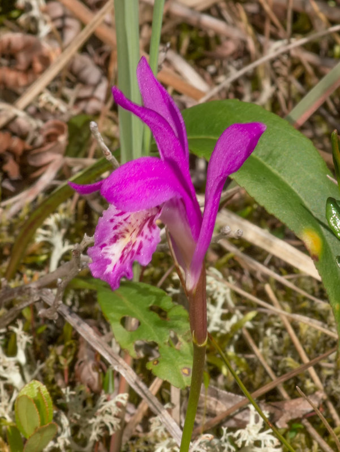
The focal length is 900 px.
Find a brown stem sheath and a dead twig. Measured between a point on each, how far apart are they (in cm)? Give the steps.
Brown stem sheath: pixel (198, 311), depth ~ 16.1 cm
Dead twig: pixel (115, 363), depth ~ 20.7 cm
Gap across the image ~ 2.4 cm
Depth gap = 20.7 - 16.1 = 4.6 cm
Straight-line distance = sqrt(gap across the image**2 + depth gap**2) = sqrt(2.4**2 + 4.6**2) = 5.2 cm
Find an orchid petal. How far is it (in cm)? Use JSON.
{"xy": [216, 179], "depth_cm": 15.3}
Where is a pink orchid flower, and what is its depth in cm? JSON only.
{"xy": [162, 190], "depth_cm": 15.1}
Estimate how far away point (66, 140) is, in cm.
30.3
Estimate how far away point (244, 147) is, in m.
0.151
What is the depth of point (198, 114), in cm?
21.9
